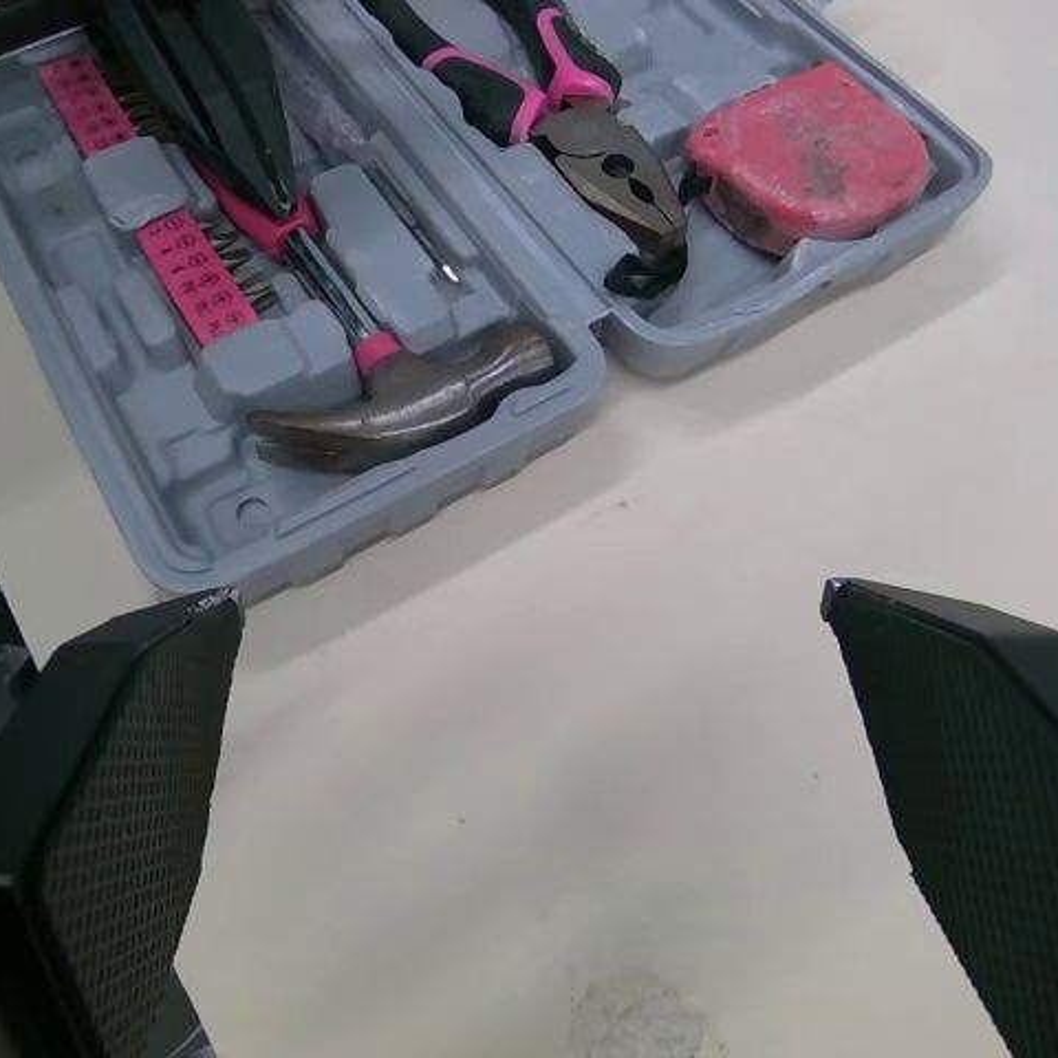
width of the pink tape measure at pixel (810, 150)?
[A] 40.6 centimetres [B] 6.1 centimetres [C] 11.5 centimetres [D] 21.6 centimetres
B
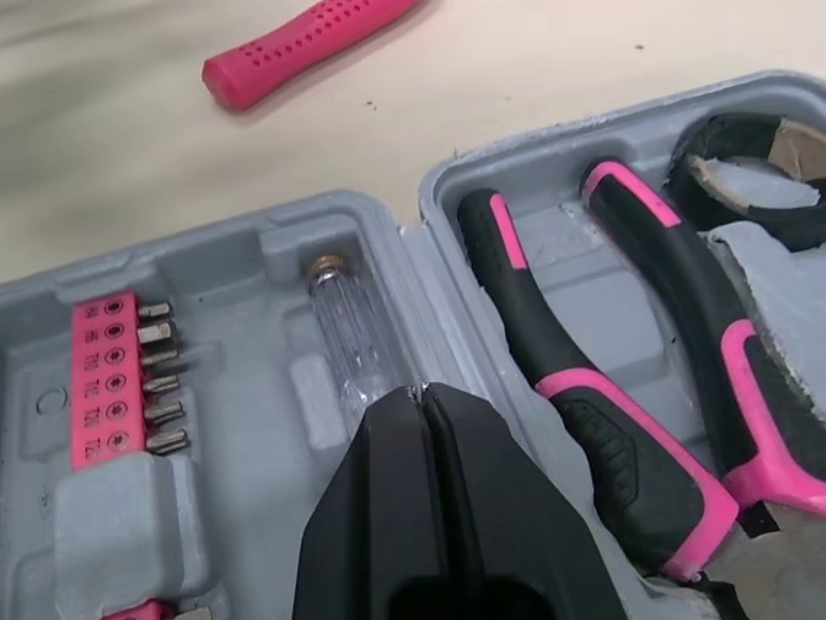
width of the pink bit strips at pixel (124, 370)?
1.7 centimetres
